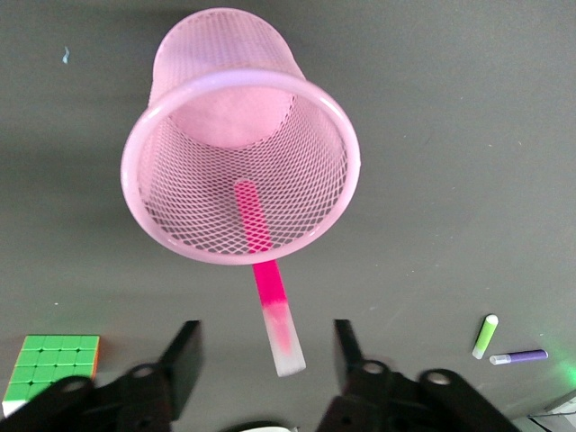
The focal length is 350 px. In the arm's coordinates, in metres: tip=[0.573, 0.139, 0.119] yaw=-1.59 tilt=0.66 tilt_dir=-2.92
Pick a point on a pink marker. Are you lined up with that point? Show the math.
Pink marker: pixel (284, 346)
Where the gripper would land if lowered straight down: (268, 351)
Offset right in the picture ≈ 0.008 m
Offset up in the picture ≈ 0.001 m
Picture right, in the arm's axes = (cos(yaw), sin(yaw)) = (cos(-1.59), sin(-1.59)) = (-0.019, -1.000)
Picture up, in the arm's axes = (-sin(yaw), cos(yaw)) = (1.000, -0.019)
Move = offset right * picture right + offset up * picture up = 0.008 * (-0.019, -1.000) + 0.001 * (1.000, -0.019) = (0.001, -0.008) m
New position = tip + move = (0.573, 0.139) + (0.001, -0.008) = (0.574, 0.131) m
Length of the move = sqrt(0.001^2 + (-0.008)^2) = 0.008 m
Lined up (within 0.02 m)? 0.008 < 0.02, so yes
